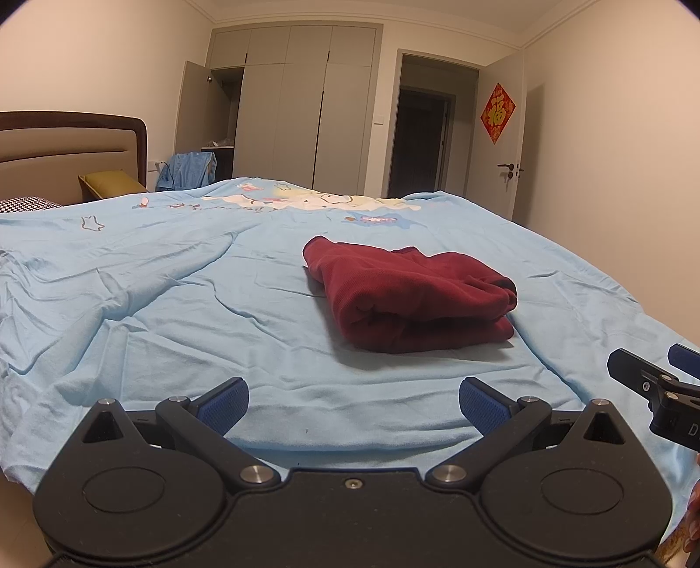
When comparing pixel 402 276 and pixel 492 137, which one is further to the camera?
pixel 492 137

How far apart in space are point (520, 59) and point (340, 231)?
93.03 inches

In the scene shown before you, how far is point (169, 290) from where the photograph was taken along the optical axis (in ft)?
1.153

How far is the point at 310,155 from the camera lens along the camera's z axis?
9.336ft

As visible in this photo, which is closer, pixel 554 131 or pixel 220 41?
pixel 554 131

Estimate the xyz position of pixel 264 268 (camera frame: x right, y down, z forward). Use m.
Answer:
(-0.141, -0.049, 0.480)

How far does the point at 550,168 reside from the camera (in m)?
2.123

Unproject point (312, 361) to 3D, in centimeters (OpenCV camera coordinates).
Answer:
(-3.9, 5.2, 28.2)

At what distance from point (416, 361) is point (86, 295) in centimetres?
38.3

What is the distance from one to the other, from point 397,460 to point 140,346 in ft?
0.774

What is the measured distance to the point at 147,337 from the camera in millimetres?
259

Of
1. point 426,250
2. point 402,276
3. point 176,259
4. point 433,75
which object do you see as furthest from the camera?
point 433,75

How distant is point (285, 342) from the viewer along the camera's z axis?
30.3 cm

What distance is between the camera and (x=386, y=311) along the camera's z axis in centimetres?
28.9

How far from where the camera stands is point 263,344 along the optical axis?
11.51 inches

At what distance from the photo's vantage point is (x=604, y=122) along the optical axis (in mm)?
1405

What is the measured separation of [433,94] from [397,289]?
4371 millimetres

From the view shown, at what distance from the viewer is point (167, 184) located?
2.376 metres

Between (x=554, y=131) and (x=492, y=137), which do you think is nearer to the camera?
(x=554, y=131)

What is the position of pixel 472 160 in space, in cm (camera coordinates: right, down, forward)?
(109.1, -134.4, 277.2)

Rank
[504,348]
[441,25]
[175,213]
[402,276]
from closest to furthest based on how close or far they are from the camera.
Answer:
[402,276] → [504,348] → [175,213] → [441,25]

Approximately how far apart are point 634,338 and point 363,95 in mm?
3037

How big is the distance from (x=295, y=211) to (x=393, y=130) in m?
2.230
